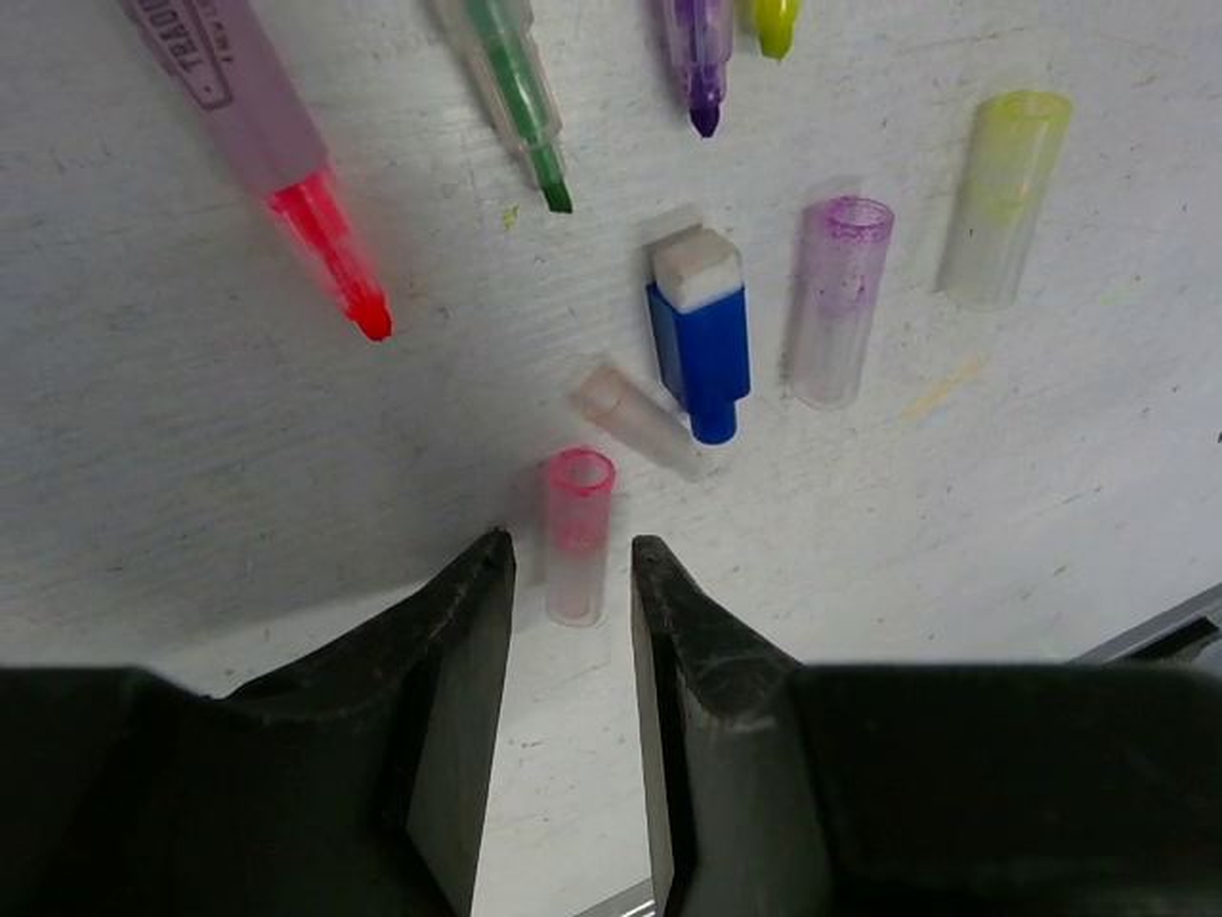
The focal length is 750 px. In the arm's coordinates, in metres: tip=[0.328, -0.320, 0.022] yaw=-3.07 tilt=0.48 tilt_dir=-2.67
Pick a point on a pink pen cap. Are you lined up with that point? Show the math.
Pink pen cap: pixel (579, 472)
Going straight down, the gripper lands at: (566, 544)
Gap right in the picture ≈ 0.004 m
Gap up in the picture ≈ 0.016 m
Picture right, in the arm's axes = (cos(yaw), sin(yaw)) = (cos(-3.07), sin(-3.07)) = (-0.997, -0.072)
Picture up, in the arm's axes = (-sin(yaw), cos(yaw)) = (0.072, -0.997)
Move = gap right × picture right + gap up × picture up = 0.004 × (-0.997, -0.072) + 0.016 × (0.072, -0.997) = (-0.003, -0.016) m
New position = tip + move = (0.328, -0.320) + (-0.003, -0.016) = (0.325, -0.336) m
Length of the move = √((-0.003)² + (-0.016)²) = 0.016 m
Lined up (within 0.02 m)? 0.016 < 0.02, so yes
